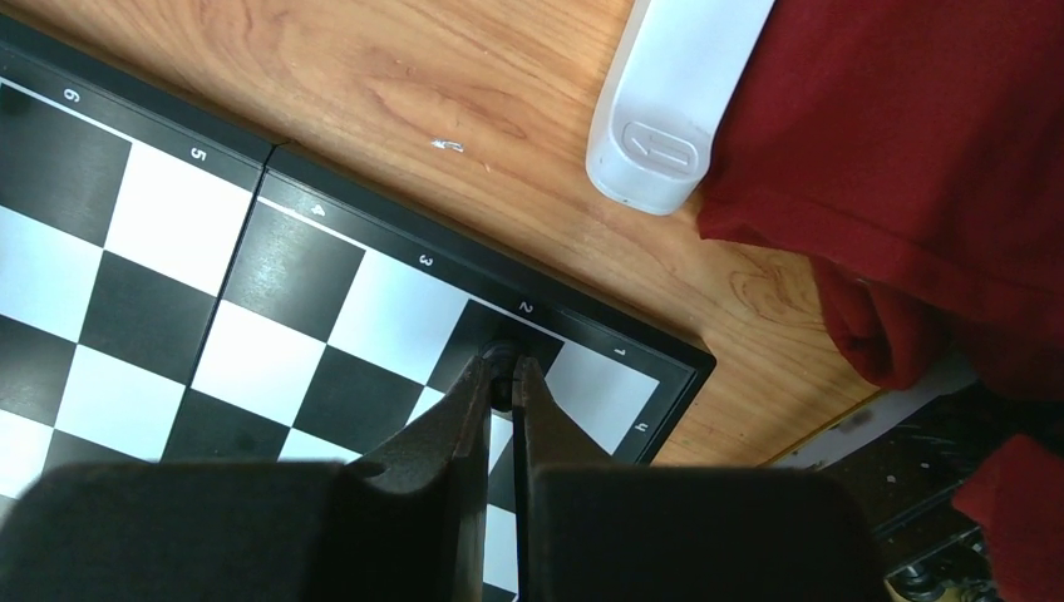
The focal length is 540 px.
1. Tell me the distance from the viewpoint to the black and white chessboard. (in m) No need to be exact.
0.15 metres
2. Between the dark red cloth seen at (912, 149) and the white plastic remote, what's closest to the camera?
the dark red cloth
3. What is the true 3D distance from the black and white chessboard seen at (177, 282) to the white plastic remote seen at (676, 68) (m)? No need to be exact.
0.15 metres
